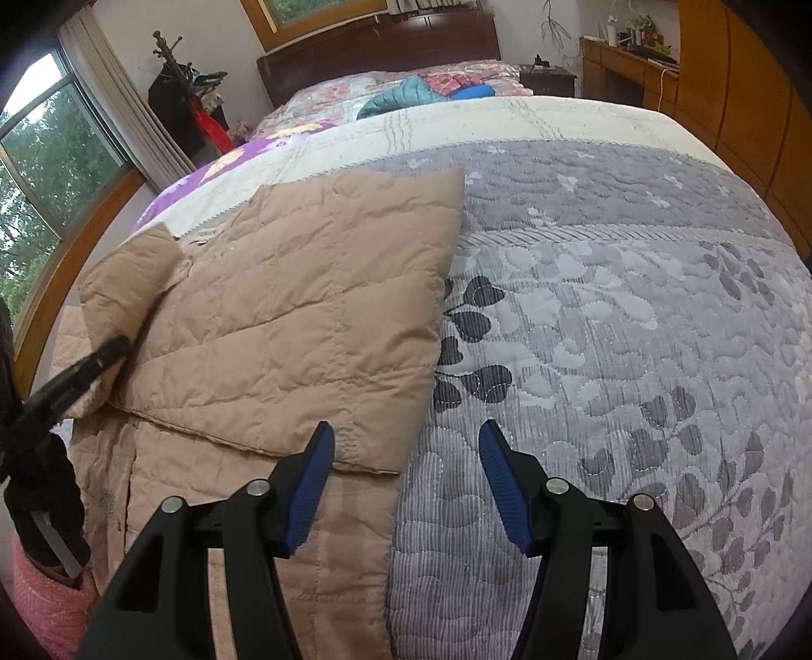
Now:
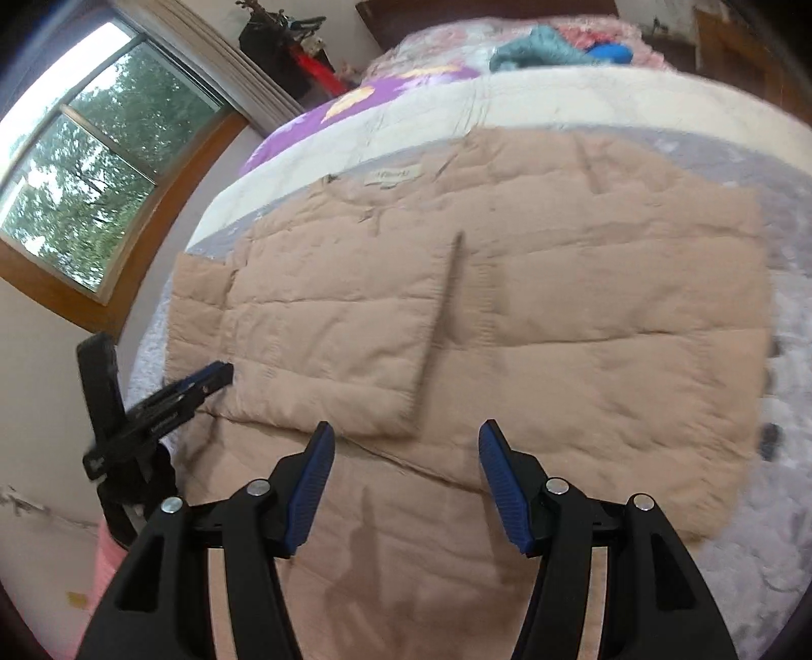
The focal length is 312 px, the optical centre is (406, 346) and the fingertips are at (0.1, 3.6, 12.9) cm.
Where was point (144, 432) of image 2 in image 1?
[41, 412]
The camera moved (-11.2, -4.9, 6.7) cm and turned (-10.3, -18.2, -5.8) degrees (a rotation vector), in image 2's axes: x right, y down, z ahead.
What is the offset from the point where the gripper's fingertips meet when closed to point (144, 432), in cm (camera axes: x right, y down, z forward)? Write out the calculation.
Same point in image 1: (41, 412)
Lens distortion: too large to triangulate
Estimated depth ≈ 16.6 cm
Right of the camera ≈ -19.7 cm
Down from the camera ≈ 6.5 cm
From the fingertips = (right, down, depth) - fingertips = (-19.7, 6.5, 16.6) - (0.1, 3.6, 12.9) = (-19.8, 2.9, 3.7) cm
Would closing now pinch that exact spot? no
